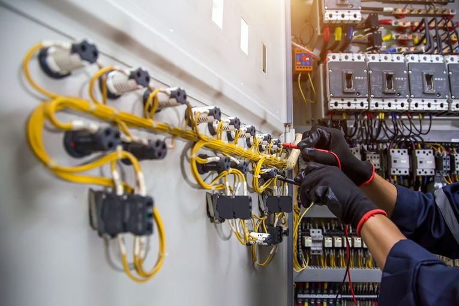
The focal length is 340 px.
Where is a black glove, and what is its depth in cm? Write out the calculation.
Pixel: (335, 194)
Edge pixels: (300, 173), (386, 215)
Size in the image = sqrt((386 - 300)**2 + (215 - 173)**2) = 96 px
Real size ~ 17.9 cm
Depth = focal length * real size / size in the image = 340 * 17.9 / 96 = 63.4 cm
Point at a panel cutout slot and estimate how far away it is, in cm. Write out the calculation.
Pixel: (244, 36)
Edge pixels: (243, 18), (245, 53)
Size in the image = sqrt((245 - 243)**2 + (53 - 18)**2) = 35 px
Real size ~ 7.7 cm
Depth = focal length * real size / size in the image = 340 * 7.7 / 35 = 74.8 cm
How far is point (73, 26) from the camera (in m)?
0.364
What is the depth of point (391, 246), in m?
0.529
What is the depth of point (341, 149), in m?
0.783
